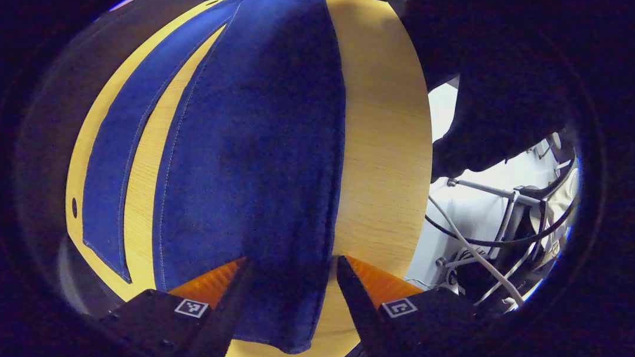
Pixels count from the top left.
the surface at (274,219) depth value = 13.0 cm
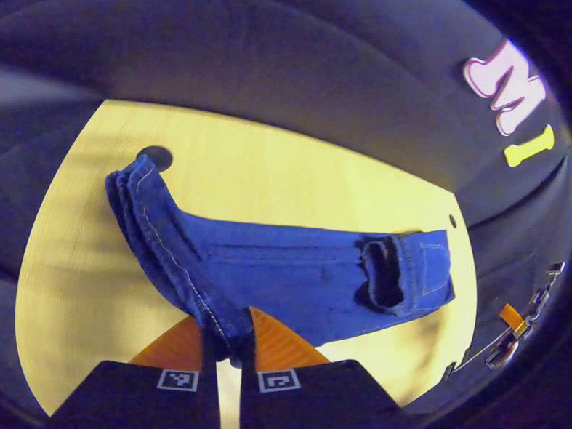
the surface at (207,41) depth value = 18.1 cm
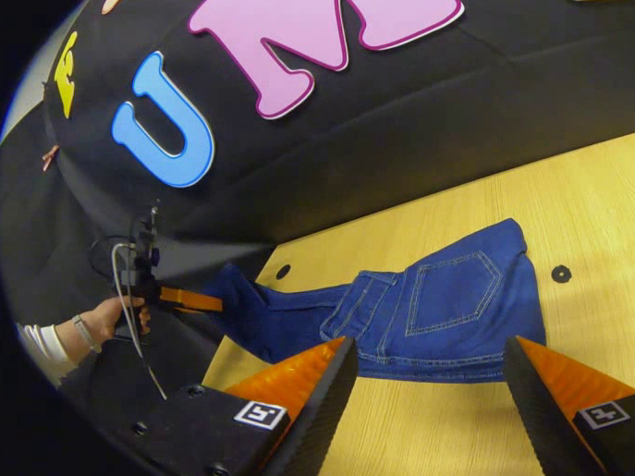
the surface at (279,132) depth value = 49.7 cm
